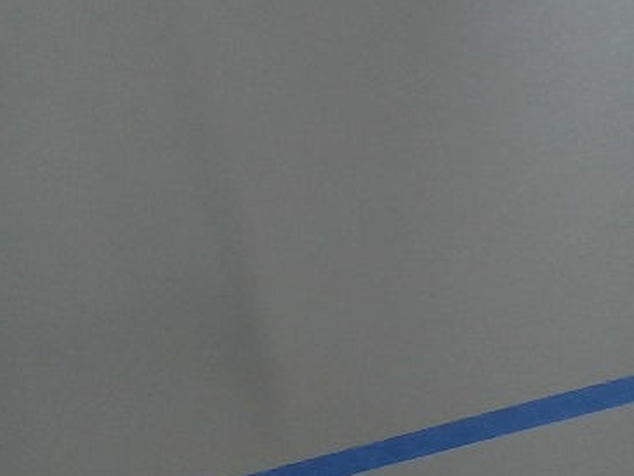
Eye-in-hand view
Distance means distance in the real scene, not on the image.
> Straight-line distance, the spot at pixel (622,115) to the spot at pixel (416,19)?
9.1 cm
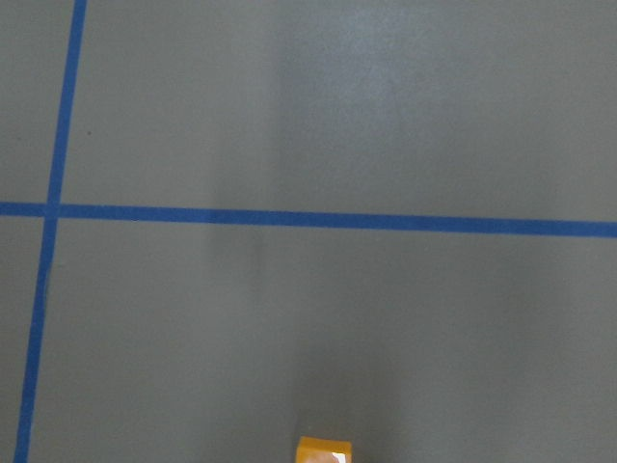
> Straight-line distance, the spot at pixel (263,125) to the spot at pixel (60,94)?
15.4 cm
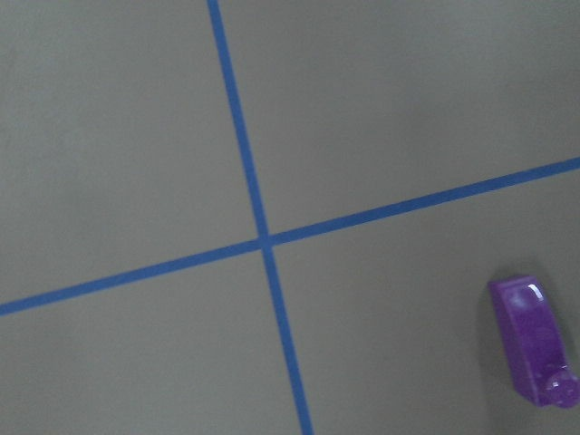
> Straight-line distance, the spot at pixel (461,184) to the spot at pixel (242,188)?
19.2 cm
